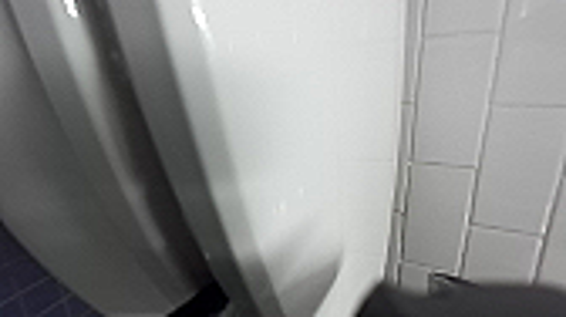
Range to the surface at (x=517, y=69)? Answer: Around 0.343 m.
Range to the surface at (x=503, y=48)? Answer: Around 0.344 m.
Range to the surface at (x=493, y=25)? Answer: Around 0.342 m.
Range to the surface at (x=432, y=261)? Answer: Around 0.444 m.
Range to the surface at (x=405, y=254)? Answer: Around 0.459 m.
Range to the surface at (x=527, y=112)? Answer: Around 0.349 m.
